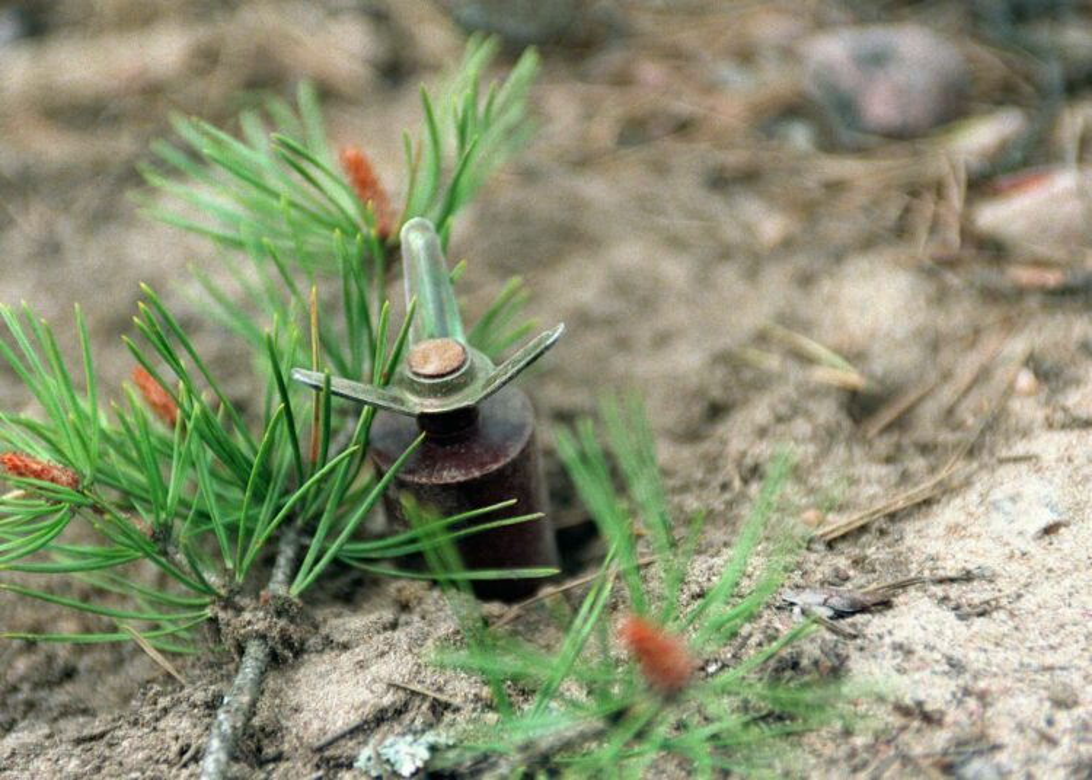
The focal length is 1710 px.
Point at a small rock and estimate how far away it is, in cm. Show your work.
Location: (885, 79)
Edges: (805, 70), (967, 88)
Span in pixels = sqrt((967 - 805)**2 + (88 - 70)**2) = 163 px
Physical span ~ 7.2 cm
Depth = focal length * physical span / span in pixels = 1710 * 7.2 / 163 = 75.5 cm
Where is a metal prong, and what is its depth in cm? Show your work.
Location: (355, 392)
Edges: (293, 373), (415, 409)
Span in pixels = sqrt((415 - 293)**2 + (409 - 373)**2) = 127 px
Physical span ~ 3.5 cm
Depth = focal length * physical span / span in pixels = 1710 * 3.5 / 127 = 47.1 cm
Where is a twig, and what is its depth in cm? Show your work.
Location: (941, 473)
Edges: (823, 540), (1030, 354)
Span in pixels = sqrt((1030 - 823)**2 + (540 - 354)**2) = 278 px
Physical span ~ 8.9 cm
Depth = focal length * physical span / span in pixels = 1710 * 8.9 / 278 = 54.7 cm
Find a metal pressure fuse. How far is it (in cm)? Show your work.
Location: (459, 425)
Edges: (404, 227), (517, 597)
Span in pixels = sqrt((517 - 404)**2 + (597 - 227)**2) = 387 px
Physical span ~ 11.3 cm
Depth = focal length * physical span / span in pixels = 1710 * 11.3 / 387 = 49.9 cm
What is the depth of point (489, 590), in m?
0.548
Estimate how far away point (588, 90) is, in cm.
81.1
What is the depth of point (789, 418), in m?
0.596
